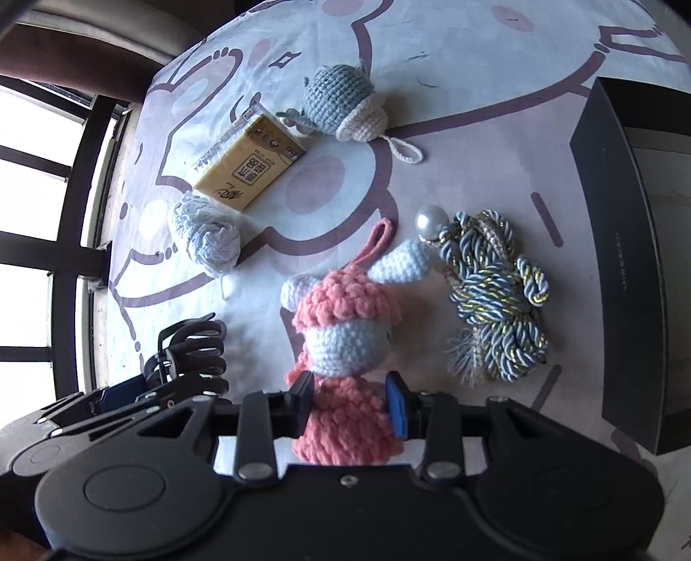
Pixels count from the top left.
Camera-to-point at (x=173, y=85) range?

That's 330 millimetres.

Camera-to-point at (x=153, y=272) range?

That's 295 millimetres.

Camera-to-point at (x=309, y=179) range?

That's 225 millimetres.

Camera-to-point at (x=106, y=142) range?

That's 483 millimetres.

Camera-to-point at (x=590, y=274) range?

That's 151 millimetres.

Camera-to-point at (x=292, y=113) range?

That's 202 millimetres.

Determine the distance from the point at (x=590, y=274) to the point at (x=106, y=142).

Around 816 millimetres.

